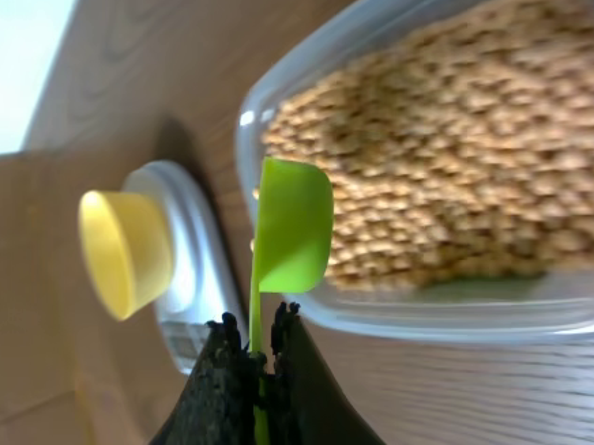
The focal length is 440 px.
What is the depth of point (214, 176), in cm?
38.5
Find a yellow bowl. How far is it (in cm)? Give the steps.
Pixel: (123, 226)
Edge pixels: (117, 193), (137, 308)
Size in pixels = √((137 - 117)² + (308 - 193)²) = 117 px
Real size ≈ 10.0 cm
Depth = focal length · real size / size in pixels = 440 · 10.0 / 117 = 37.6 cm
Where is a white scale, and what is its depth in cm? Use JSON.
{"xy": [199, 295], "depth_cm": 39.7}
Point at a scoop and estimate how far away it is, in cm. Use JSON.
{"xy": [296, 198], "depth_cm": 12.0}
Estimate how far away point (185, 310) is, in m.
0.428
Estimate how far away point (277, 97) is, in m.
0.200
